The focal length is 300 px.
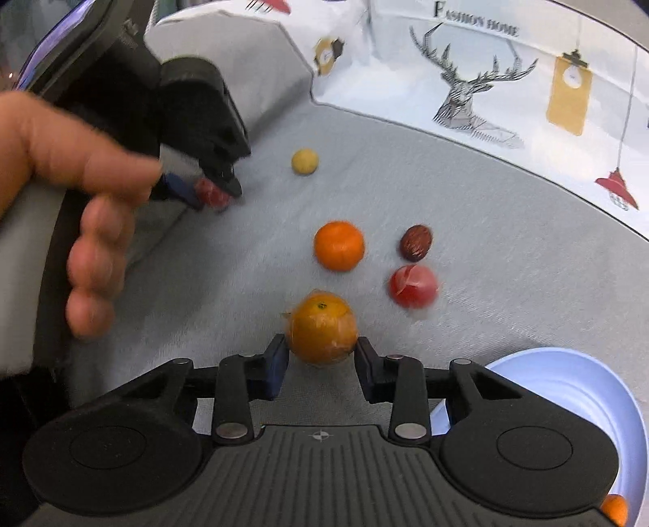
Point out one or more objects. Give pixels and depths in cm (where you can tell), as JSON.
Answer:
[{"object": "wrapped orange", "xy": [321, 327], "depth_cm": 13.0}, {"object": "red fruit", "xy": [413, 286], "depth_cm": 18.8}, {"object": "blue bowl", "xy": [584, 389]}, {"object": "dark brown fruit", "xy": [416, 242], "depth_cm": 21.8}]

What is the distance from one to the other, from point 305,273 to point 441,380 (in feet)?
0.49

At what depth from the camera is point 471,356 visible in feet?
0.58

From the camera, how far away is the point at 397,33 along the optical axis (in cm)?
35.3

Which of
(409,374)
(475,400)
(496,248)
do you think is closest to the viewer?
(475,400)

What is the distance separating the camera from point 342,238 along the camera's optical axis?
0.21 meters

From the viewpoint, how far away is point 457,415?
7.2 cm

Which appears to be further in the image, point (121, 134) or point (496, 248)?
point (496, 248)

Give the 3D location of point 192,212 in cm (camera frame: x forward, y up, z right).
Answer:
(28.0, 6.1, -13.1)

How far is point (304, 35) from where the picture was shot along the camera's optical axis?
0.30 m

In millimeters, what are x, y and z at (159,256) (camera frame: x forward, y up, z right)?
(252, 15, -151)

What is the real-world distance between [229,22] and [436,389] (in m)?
0.39

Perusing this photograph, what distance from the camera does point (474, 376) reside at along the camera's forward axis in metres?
0.08

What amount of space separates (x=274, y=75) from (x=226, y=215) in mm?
176

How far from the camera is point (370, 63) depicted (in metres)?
0.41

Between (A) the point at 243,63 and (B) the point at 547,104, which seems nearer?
(A) the point at 243,63

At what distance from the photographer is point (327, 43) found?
1.074ft

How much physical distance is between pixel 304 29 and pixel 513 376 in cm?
42.5
